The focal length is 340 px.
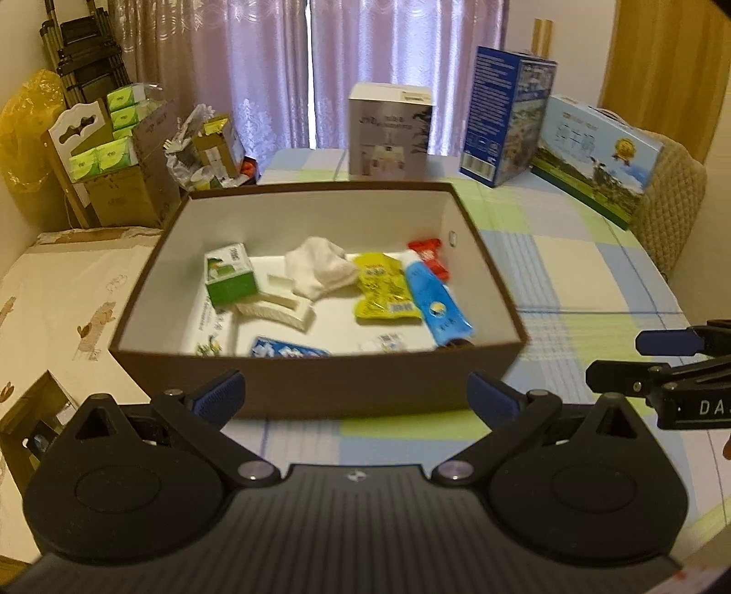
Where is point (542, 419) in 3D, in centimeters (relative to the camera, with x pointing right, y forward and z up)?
(4.7, 7.3, -3.3)

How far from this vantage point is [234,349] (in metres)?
0.346

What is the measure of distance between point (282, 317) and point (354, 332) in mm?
81

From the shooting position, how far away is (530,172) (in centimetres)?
67.9

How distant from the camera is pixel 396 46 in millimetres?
1172

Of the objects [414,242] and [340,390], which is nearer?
[340,390]

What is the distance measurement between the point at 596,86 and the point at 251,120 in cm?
141.3

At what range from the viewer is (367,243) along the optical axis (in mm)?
447

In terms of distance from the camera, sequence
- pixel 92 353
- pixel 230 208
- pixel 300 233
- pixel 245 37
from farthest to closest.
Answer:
pixel 245 37 > pixel 92 353 > pixel 300 233 > pixel 230 208

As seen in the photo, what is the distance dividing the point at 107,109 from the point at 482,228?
1431mm

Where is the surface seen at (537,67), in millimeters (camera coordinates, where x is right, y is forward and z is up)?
(333, 469, 410)

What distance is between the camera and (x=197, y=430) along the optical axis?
0.231ft

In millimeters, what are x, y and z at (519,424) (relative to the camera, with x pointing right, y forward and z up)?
(40, 73, -34)

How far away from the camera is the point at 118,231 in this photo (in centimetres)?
93.4

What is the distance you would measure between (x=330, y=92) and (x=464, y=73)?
0.591 m

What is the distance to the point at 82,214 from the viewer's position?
926 millimetres

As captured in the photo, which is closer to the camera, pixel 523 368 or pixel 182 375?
pixel 182 375

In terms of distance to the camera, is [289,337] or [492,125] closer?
[289,337]

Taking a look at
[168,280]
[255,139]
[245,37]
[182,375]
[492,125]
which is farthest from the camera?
[255,139]

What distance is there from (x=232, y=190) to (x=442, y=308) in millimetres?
281

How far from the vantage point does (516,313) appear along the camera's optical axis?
9.91 inches

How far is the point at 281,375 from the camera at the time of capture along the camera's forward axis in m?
0.232

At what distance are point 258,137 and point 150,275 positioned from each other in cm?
141.8
